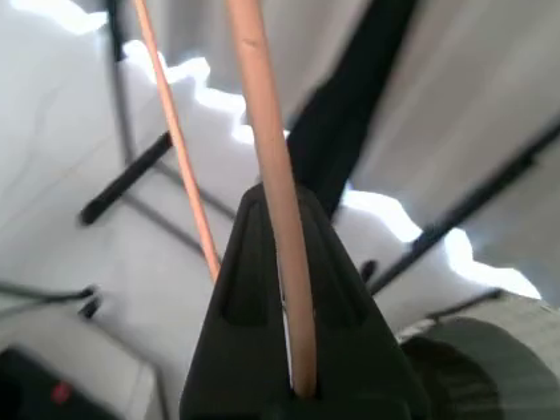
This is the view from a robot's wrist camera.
**Question:** Could you tell me how far apart the spot at (x=97, y=121) and the spot at (x=444, y=376) really are?
**Answer:** Somewhere around 4 feet.

**Question:** Could you tell me how far apart the spot at (x=107, y=112) and the spot at (x=510, y=254) really are?
**Answer:** Somewhere around 4 feet.

**Question:** Could you tell me how far apart the spot at (x=440, y=185) and the spot at (x=129, y=331) really are?
**Answer:** Somewhere around 3 feet.

**Question:** What's the depth to the spot at (x=440, y=185)?
**Answer:** Roughly 4 feet from the viewpoint.

**Question:** Which is nearer to the camera, would you say: the spot at (x=220, y=193) or the spot at (x=444, y=376)?
**Answer:** The nearer one is the spot at (x=444, y=376).

**Question:** I need to know: is the spot at (x=107, y=112) over 2.2 feet from the camera? Reply YES or NO.
**Answer:** YES

**Question:** What distance is the spot at (x=97, y=121) from the camera at?
**Answer:** Its depth is about 4 feet.

